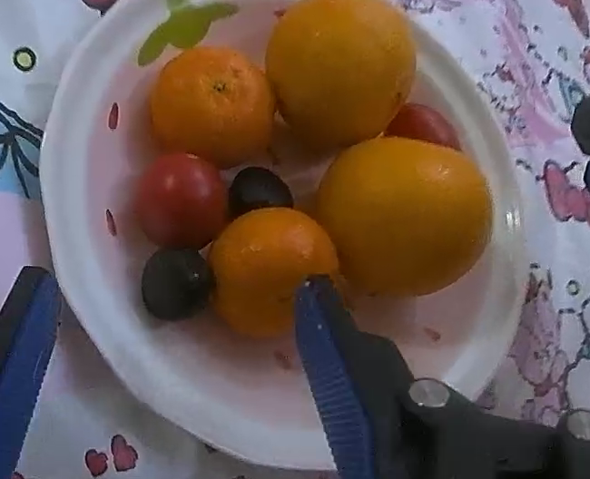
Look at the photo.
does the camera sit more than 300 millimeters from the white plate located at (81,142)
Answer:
no
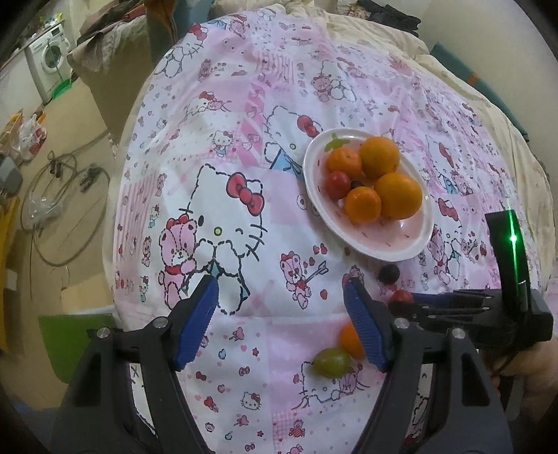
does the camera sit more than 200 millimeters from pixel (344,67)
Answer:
yes
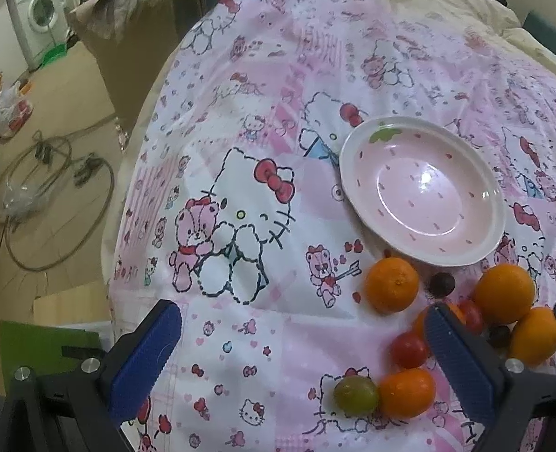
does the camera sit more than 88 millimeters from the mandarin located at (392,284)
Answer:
yes
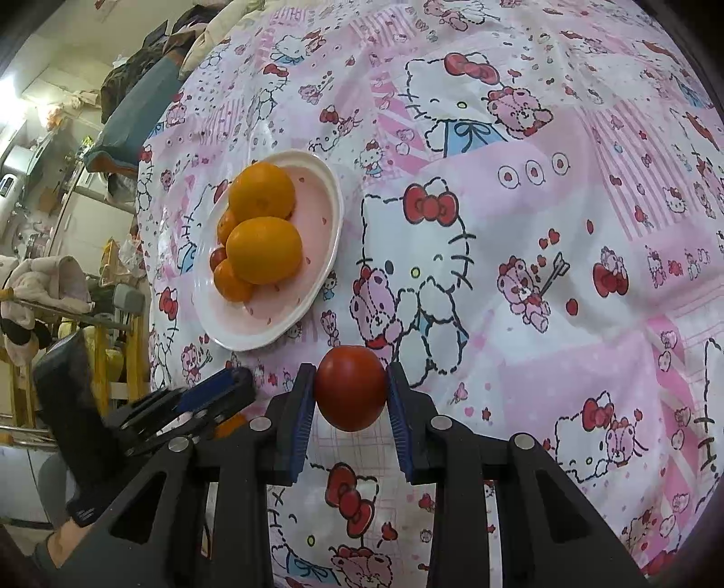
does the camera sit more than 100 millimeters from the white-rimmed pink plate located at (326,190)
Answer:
yes
